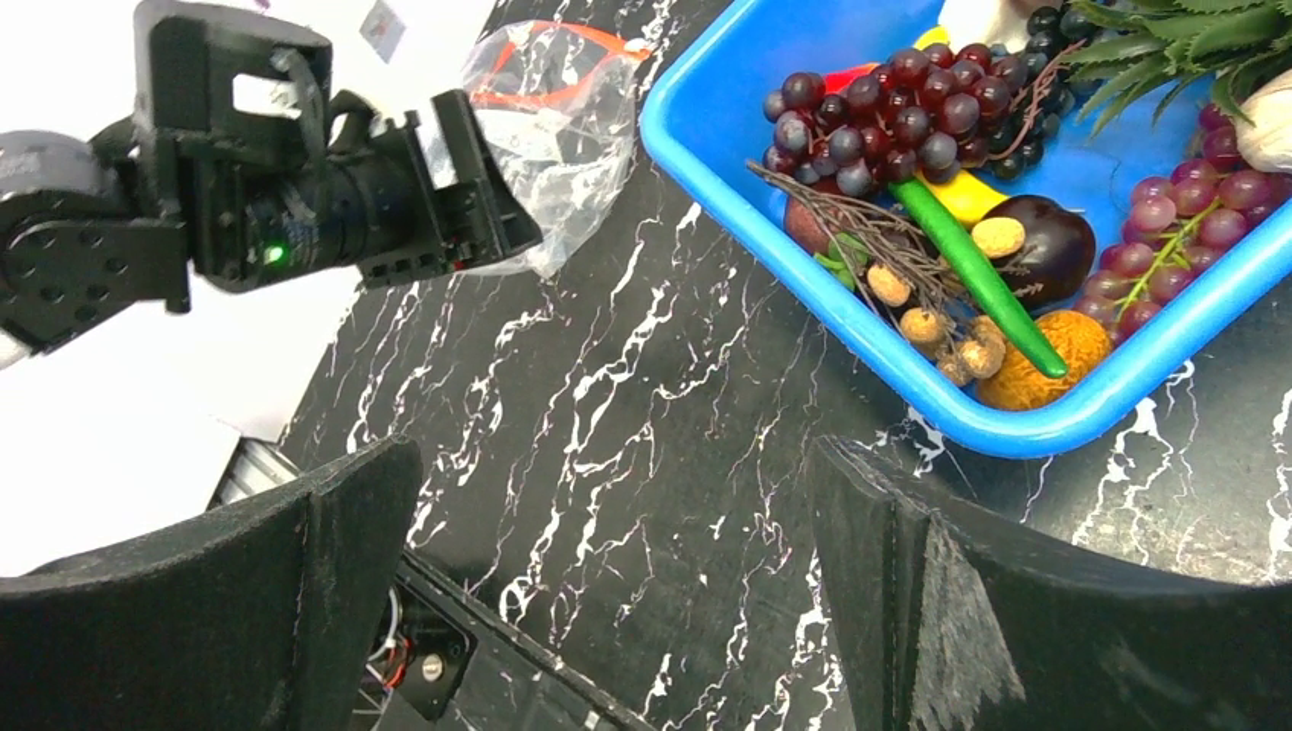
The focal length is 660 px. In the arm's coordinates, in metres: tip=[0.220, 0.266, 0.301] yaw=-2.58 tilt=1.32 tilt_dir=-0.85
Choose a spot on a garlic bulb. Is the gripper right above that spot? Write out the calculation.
Garlic bulb: pixel (1262, 130)
Going straight down, the gripper lands at: (881, 568)
Gap right in the image ≈ 0.205 m
Gap up in the image ≈ 0.168 m
Image right, in the arm's axes = (cos(yaw), sin(yaw)) = (cos(-2.58), sin(-2.58)) = (-0.846, -0.533)
Image up, in the arm's axes = (-sin(yaw), cos(yaw)) = (0.533, -0.846)
Move = gap right · image right + gap up · image up = 0.205 · (-0.846, -0.533) + 0.168 · (0.533, -0.846) = (-0.084, -0.251) m
Goal = tip + move = (0.220, 0.266) + (-0.084, -0.251) = (0.136, 0.015) m
Distance to move = √((-0.084)² + (-0.251)²) = 0.265 m
Lined up (within 0.02 m)? 0.265 ≥ 0.02, so no
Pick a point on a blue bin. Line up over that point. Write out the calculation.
Blue bin: pixel (773, 38)
Going straight down, the gripper lands at: (881, 568)
Gap right in the image ≈ 0.002 m
Gap up in the image ≈ 0.309 m
Image right, in the arm's axes = (cos(yaw), sin(yaw)) = (cos(-2.58), sin(-2.58)) = (-0.846, -0.533)
Image up, in the arm's axes = (-sin(yaw), cos(yaw)) = (0.533, -0.846)
Move = gap right · image right + gap up · image up = 0.002 · (-0.846, -0.533) + 0.309 · (0.533, -0.846) = (0.163, -0.262) m
Goal = tip + move = (0.220, 0.266) + (0.163, -0.262) = (0.383, 0.004) m
Distance to move = √(0.163² + (-0.262)²) = 0.309 m
Lined up already (within 0.02 m)? 0.309 ≥ 0.02, so no
